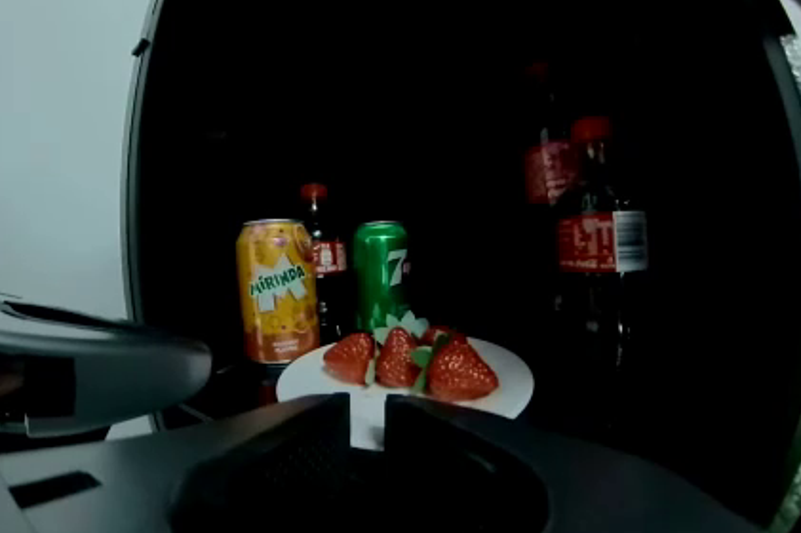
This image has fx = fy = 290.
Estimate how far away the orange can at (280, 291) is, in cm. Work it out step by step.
True span ≈ 5.7 cm
Endpoints: (241, 294), (315, 289)
Apparent span = √((315 - 241)² + (294 - 289)²) = 74 px
Depth = focal length × true span / apparent span = 290 × 5.7 / 74 = 22.3 cm
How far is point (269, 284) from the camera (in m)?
0.202
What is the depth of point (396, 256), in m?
0.273
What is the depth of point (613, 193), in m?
0.129
